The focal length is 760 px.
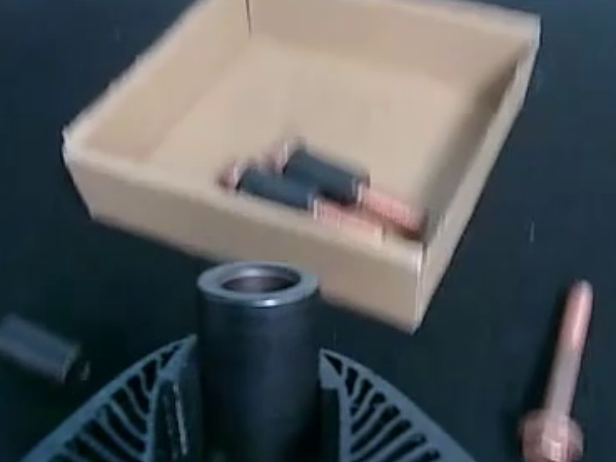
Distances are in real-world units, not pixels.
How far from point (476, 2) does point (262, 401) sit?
383 mm

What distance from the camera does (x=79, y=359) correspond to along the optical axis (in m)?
0.285

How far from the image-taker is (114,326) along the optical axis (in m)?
0.303

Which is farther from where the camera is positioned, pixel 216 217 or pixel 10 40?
pixel 10 40

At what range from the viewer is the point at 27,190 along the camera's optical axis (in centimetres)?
35.7

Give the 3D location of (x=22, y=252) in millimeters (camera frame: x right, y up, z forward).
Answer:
(-126, -10, 331)

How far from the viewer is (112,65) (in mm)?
420

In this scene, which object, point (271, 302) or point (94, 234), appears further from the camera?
point (94, 234)

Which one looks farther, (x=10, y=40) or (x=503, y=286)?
(x=10, y=40)

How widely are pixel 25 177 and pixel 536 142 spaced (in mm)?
244

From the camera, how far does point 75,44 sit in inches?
17.19

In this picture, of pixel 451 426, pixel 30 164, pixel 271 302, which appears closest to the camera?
pixel 271 302

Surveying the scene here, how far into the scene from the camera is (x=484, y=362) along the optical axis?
0.284 meters

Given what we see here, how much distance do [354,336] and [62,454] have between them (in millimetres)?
206

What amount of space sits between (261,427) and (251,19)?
1.094 feet

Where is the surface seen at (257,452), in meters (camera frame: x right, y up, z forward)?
(-0.008, -0.035, 0.118)

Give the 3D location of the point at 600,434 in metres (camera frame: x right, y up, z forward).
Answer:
(0.099, -0.069, 0.263)

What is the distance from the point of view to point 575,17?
0.429m

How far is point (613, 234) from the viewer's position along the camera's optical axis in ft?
1.056

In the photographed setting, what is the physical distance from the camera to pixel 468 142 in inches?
14.09

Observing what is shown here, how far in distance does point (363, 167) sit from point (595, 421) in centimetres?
14.7

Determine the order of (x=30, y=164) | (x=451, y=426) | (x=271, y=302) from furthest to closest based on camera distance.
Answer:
(x=30, y=164), (x=451, y=426), (x=271, y=302)
